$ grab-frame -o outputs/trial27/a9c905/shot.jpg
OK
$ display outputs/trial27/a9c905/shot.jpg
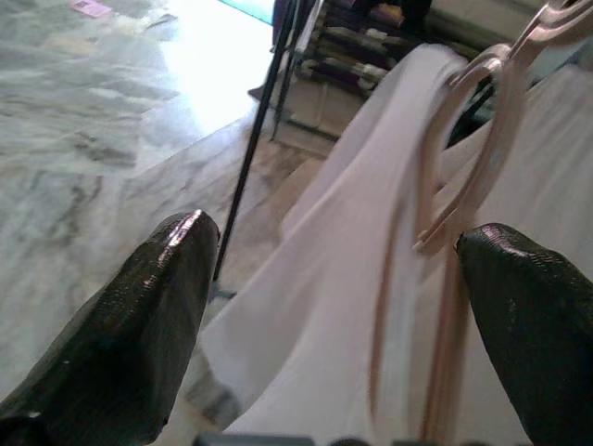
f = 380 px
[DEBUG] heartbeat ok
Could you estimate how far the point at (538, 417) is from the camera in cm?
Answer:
7.0 cm
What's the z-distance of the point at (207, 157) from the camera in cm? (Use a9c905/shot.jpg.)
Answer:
124.4 cm
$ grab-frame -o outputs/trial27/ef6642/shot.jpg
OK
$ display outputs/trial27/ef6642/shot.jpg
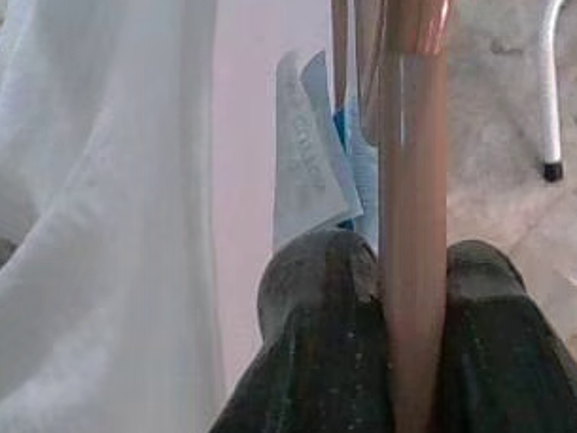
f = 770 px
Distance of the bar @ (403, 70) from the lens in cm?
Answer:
6.6 cm
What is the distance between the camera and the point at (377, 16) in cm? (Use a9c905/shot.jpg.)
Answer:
101.6 cm
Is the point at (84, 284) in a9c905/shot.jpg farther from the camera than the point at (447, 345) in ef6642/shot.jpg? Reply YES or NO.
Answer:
YES
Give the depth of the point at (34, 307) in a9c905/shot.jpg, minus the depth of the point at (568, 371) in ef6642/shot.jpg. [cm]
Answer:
74.4 cm
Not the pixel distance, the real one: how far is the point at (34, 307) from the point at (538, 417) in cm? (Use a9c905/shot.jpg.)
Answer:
96.3 cm
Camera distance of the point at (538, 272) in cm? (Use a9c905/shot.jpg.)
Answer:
7.2 cm
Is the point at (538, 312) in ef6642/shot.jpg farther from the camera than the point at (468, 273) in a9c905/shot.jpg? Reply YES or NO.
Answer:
NO
